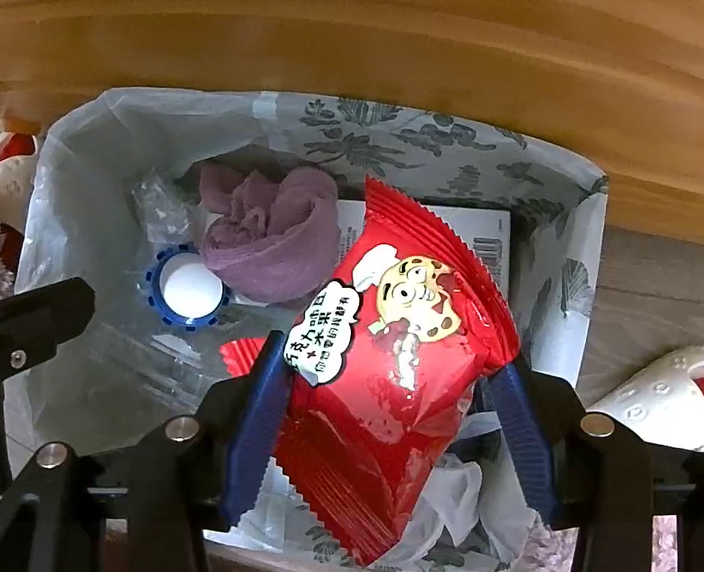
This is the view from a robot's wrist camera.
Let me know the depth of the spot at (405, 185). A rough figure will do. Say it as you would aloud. Ten inches
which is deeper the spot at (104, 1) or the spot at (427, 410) The spot at (104, 1)
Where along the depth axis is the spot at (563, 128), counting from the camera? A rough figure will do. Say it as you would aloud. Six inches
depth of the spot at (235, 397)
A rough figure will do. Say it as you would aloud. Four inches
